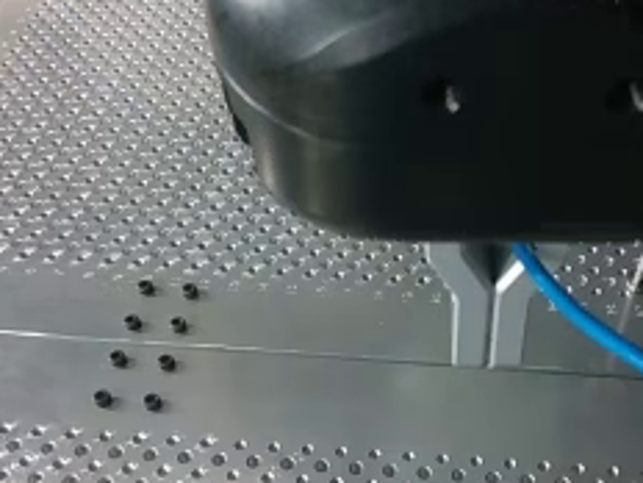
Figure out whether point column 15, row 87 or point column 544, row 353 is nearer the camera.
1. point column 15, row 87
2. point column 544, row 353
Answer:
2.
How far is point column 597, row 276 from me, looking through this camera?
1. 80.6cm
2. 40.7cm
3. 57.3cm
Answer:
3.
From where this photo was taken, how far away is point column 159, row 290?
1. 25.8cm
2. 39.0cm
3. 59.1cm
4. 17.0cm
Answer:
3.
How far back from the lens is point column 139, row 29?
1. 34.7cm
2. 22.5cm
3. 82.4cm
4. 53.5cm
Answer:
3.
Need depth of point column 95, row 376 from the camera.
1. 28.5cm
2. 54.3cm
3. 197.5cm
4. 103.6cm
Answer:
2.
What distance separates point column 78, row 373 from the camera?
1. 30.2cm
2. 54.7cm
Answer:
2.
